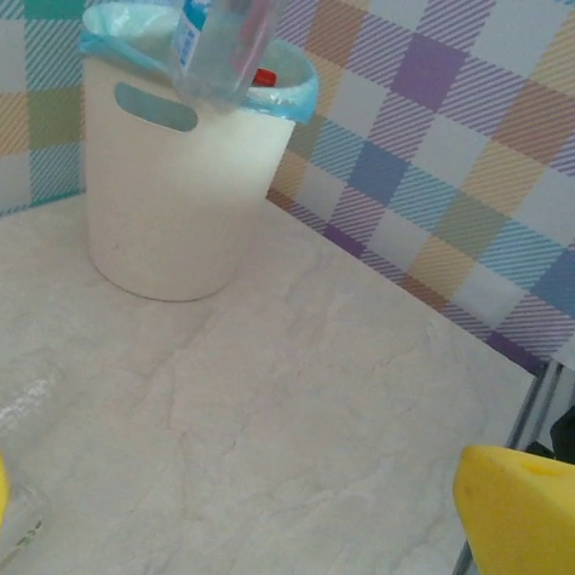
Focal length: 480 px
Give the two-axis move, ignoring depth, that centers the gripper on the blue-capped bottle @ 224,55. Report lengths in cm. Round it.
Left: 0 centimetres, up: 8 centimetres
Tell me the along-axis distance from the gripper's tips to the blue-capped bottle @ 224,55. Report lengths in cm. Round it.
Approximately 38 centimetres
